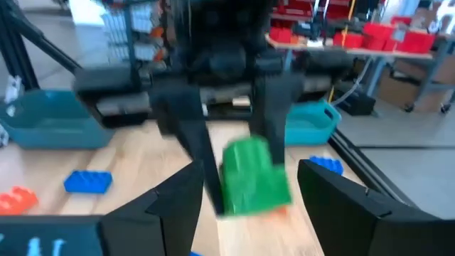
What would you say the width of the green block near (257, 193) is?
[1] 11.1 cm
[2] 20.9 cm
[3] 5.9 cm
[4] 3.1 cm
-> 4
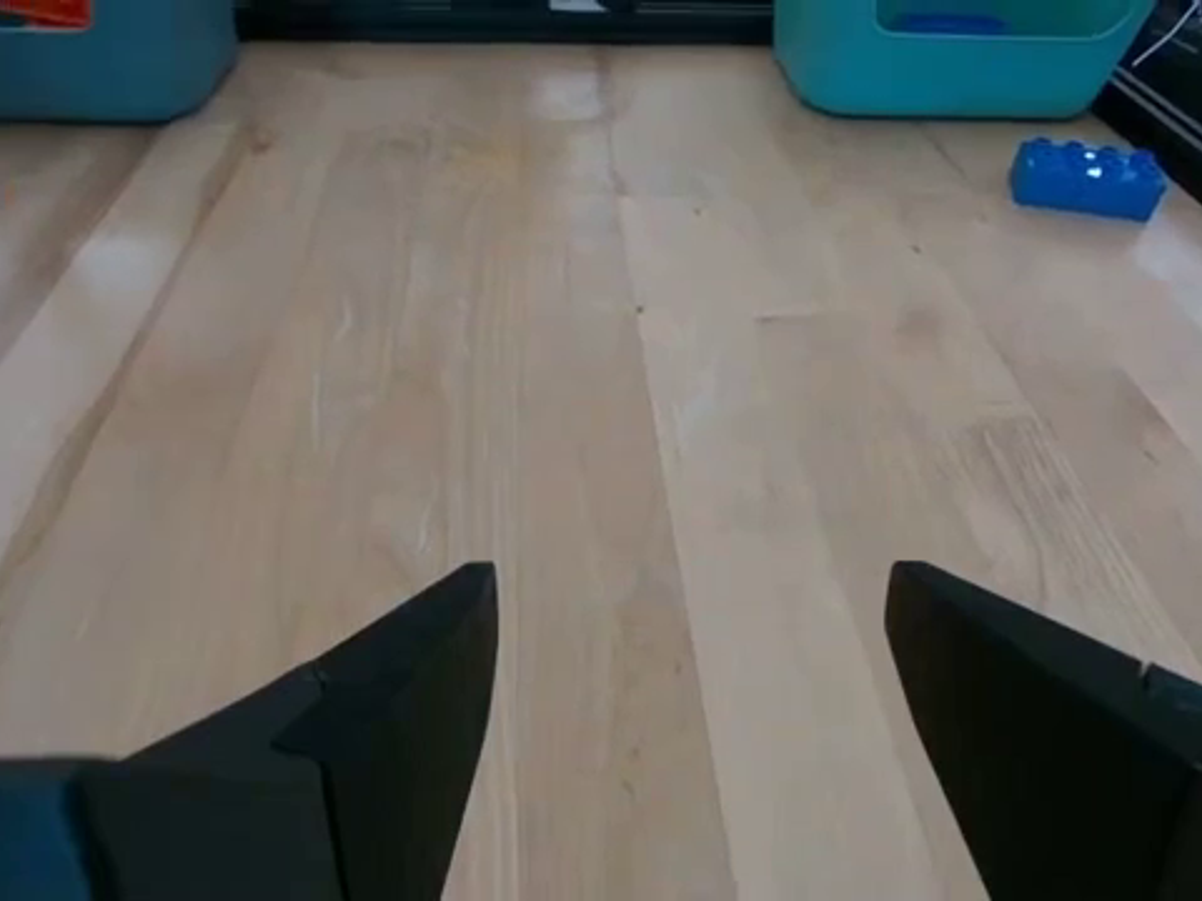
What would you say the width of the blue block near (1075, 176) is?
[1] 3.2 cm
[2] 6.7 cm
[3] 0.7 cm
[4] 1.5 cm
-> 1
